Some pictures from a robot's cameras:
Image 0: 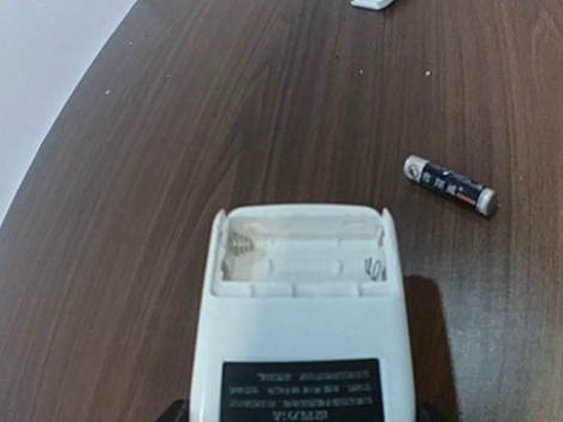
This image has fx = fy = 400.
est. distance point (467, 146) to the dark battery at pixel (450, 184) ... 0.03 m
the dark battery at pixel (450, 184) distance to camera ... 0.15 m
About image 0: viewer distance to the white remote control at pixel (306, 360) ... 0.09 m
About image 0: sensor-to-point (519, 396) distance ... 0.11 m
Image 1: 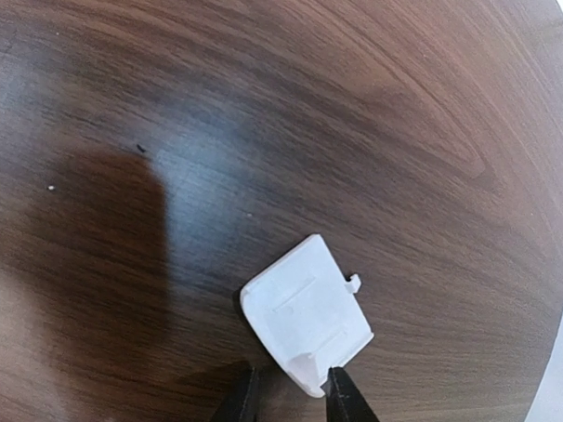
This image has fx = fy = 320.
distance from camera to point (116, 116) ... 0.08 m
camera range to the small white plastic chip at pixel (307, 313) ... 0.10 m
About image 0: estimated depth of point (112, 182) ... 0.32 m
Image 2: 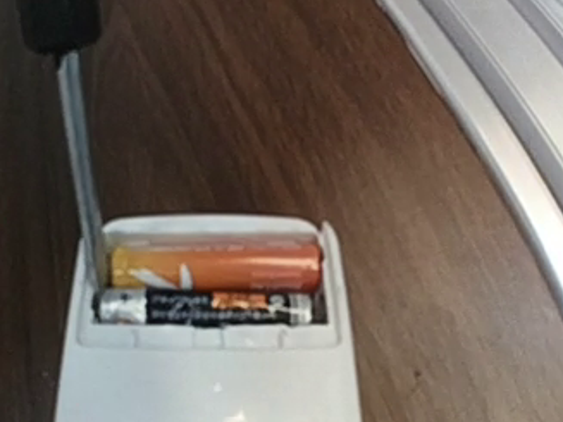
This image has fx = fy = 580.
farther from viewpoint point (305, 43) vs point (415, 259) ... Point (305, 43)
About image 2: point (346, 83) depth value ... 0.16 m
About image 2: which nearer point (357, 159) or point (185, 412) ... Point (185, 412)
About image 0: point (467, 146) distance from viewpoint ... 0.16 m
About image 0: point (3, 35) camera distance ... 0.49 m
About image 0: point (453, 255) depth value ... 0.14 m
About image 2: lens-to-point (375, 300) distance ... 0.13 m
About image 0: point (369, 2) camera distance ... 0.25 m
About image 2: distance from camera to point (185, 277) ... 0.11 m
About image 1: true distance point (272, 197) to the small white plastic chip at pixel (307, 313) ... 0.04 m
